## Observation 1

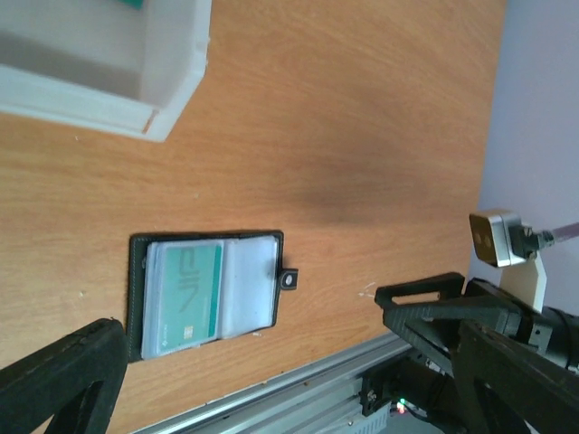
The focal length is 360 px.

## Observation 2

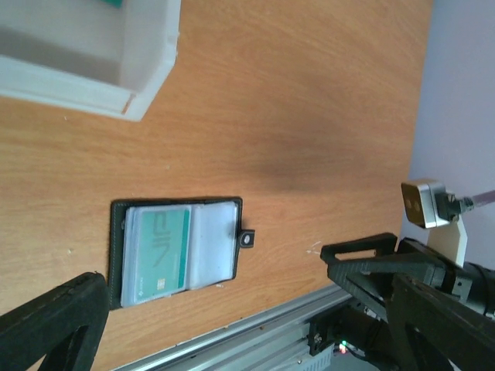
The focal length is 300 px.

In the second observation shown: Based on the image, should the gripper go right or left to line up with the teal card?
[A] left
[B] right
A
